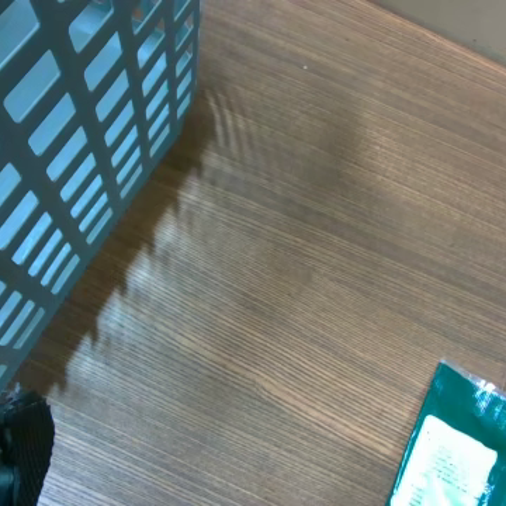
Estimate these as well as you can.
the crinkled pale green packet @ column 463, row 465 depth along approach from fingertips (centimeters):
13.9
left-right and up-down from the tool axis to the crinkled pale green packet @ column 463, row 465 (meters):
0.115 right and 0.187 down
